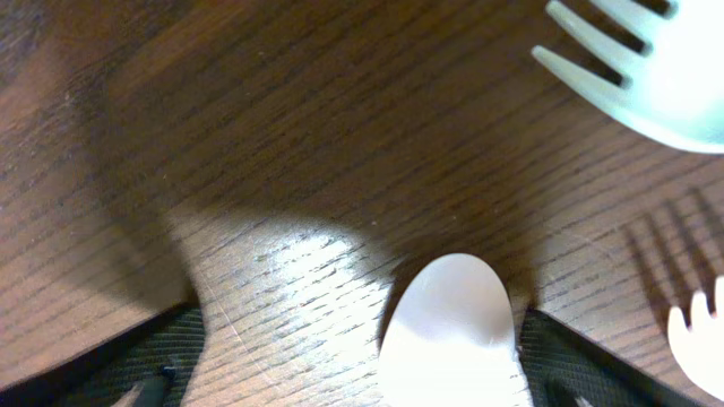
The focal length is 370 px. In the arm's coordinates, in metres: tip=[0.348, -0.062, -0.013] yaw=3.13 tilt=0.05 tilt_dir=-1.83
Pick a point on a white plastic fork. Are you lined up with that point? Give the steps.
White plastic fork: at (668, 100)
Going straight down, the gripper lands at: (357, 331)
Error right in the picture ≈ 0.055 m
Error up in the picture ≈ 0.061 m
Picture right, in the arm's axes = (cos(yaw), sin(yaw)) = (cos(3.13), sin(3.13)) = (-1.000, 0.012)
Picture up, in the arm's axes = (-sin(yaw), cos(yaw)) = (-0.012, -1.000)
Move = error right × picture right + error up × picture up = 0.055 × (-1.000, 0.012) + 0.061 × (-0.012, -1.000) = (-0.056, -0.060) m
Goal = tip + move = (0.348, -0.062) + (-0.056, -0.060) = (0.292, -0.122) m
Distance to move = √((-0.056)² + (-0.060)²) = 0.082 m
Lined up (within 0.02 m)? 0.082 ≥ 0.02, so no
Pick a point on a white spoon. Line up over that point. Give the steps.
White spoon: at (448, 357)
Going straight down, the gripper lands at: (357, 331)
Error right in the picture ≈ 0.024 m
Error up in the picture ≈ -0.009 m
Picture right, in the arm's axes = (cos(yaw), sin(yaw)) = (cos(3.13), sin(3.13)) = (-1.000, 0.012)
Picture up, in the arm's axes = (-sin(yaw), cos(yaw)) = (-0.012, -1.000)
Move = error right × picture right + error up × picture up = 0.024 × (-1.000, 0.012) + (-0.009) × (-0.012, -1.000) = (-0.024, 0.009) m
Goal = tip + move = (0.348, -0.062) + (-0.024, 0.009) = (0.324, -0.053) m
Distance to move = √((-0.024)² + 0.009²) = 0.026 m
Lined up before moving (within 0.02 m)? 0.026 ≥ 0.02, so no
